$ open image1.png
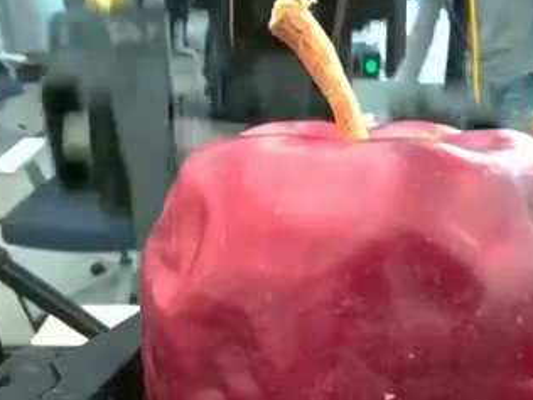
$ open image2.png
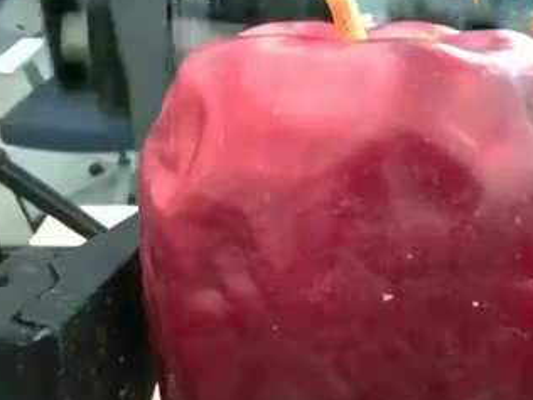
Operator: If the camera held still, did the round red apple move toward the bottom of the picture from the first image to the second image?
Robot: No
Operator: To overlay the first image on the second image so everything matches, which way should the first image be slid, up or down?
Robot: Up
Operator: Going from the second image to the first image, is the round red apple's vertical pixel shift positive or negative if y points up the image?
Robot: Negative
